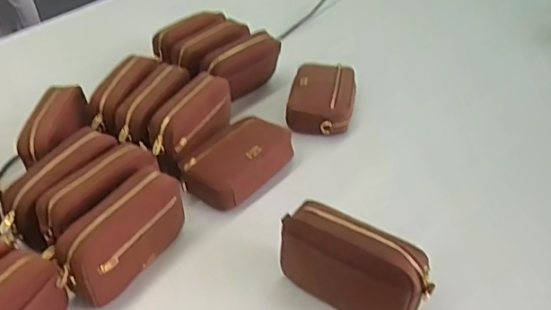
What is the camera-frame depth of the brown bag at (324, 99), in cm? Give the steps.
Opposite edges: (320, 63), (320, 135)
True size parallel to the image plane ≈ 14.4 cm
Size in the image = 135 - 63 = 72 px
Focal length ≈ 510 px
Distance = focal length * true size / size in the image = 510 * 14.4 / 72 = 102.0 cm
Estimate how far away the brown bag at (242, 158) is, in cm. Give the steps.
Opposite edges: (193, 195), (280, 125)
True size parallel to the image plane ≈ 19.3 cm
Size in the image = sqrt((280 - 193)^2 + (195 - 125)^2) = 112 px
Distance = focal length * true size / size in the image = 510 * 19.3 / 112 = 87.9 cm
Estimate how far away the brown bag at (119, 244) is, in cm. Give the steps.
Opposite edges: (71, 280), (180, 184)
True size parallel to the image plane ≈ 20.3 cm
Size in the image = sqrt((180 - 71)^2 + (280 - 184)^2) = 145 px
Distance = focal length * true size / size in the image = 510 * 20.3 / 145 = 71.4 cm
